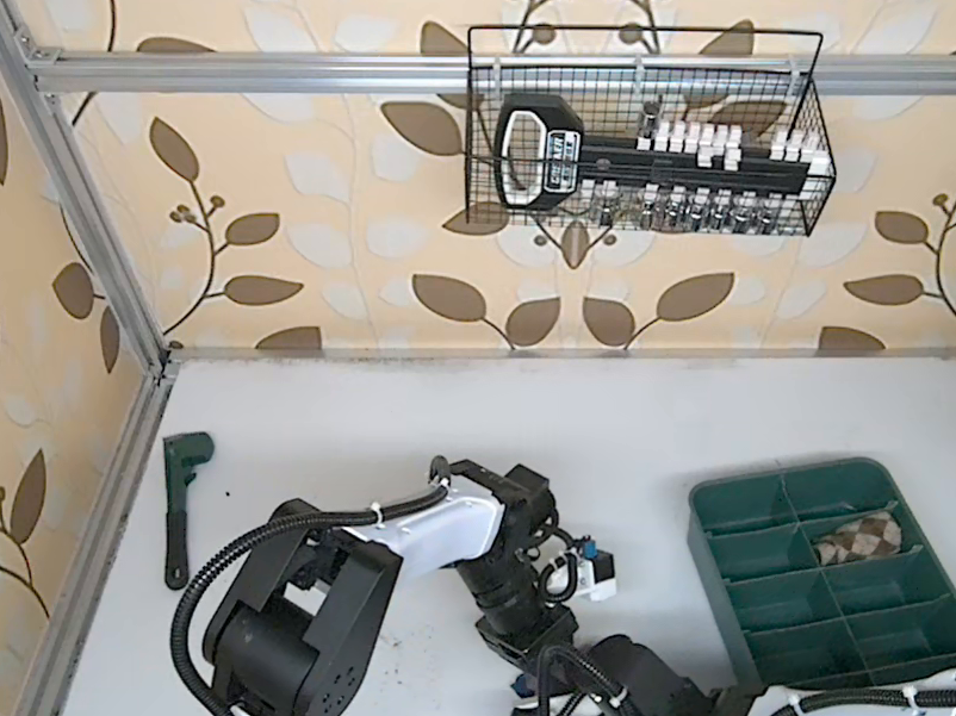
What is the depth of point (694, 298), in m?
1.19
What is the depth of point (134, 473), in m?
1.12
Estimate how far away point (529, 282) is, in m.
1.17
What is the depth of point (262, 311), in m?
1.21
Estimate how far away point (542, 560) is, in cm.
86.5
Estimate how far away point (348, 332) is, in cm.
123.5
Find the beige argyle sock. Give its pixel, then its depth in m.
(874, 534), 0.960 m
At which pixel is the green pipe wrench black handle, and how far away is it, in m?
(181, 449), 1.107 m
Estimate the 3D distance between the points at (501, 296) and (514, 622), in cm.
51.1
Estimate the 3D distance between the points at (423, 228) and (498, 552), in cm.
52.0
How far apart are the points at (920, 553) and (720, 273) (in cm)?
44.8
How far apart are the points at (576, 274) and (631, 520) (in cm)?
33.6
